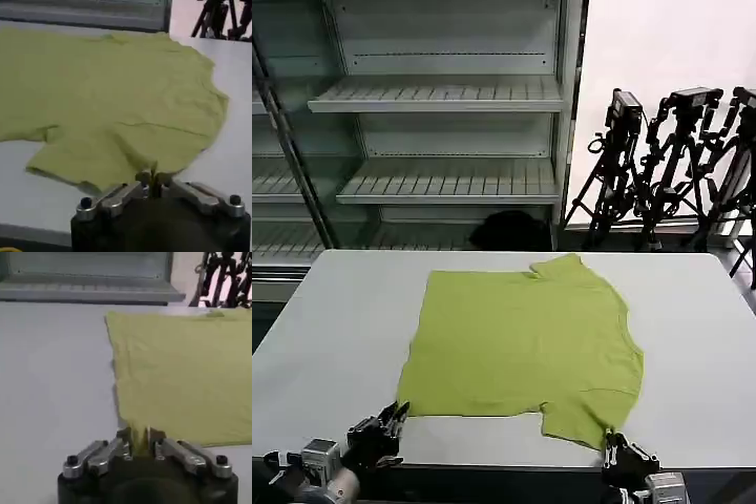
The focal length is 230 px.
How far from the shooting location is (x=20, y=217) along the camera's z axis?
7.68 inches

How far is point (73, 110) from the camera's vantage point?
31.6 centimetres

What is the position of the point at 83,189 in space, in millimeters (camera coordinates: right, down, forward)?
(-39, 60, 216)

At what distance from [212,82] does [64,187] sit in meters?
0.31

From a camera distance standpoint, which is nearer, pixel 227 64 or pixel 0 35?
pixel 227 64

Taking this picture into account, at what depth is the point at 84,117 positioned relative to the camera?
305 millimetres

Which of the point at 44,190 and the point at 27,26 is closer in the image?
the point at 44,190

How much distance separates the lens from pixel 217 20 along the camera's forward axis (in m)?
1.00

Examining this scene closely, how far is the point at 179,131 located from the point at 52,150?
151 mm

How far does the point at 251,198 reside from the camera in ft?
0.67

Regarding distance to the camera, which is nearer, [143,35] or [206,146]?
[206,146]

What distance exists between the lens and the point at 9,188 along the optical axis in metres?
0.22

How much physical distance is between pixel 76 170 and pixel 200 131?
0.514 feet

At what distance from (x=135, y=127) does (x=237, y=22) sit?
3.784 ft

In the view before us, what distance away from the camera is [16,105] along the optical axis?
32.4 centimetres

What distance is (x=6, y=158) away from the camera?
248mm

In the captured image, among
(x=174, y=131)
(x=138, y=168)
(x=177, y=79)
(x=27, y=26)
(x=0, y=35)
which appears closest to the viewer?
(x=138, y=168)

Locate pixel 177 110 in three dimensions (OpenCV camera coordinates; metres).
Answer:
(0.074, -0.022, 0.319)

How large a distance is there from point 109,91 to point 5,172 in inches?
7.36

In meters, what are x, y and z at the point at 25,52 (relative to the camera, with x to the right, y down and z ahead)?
(-0.203, -0.150, 0.484)

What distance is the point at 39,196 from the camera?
0.21 m

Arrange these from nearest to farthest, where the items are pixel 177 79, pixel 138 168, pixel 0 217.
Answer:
pixel 0 217 < pixel 138 168 < pixel 177 79

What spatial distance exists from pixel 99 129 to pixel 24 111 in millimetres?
108
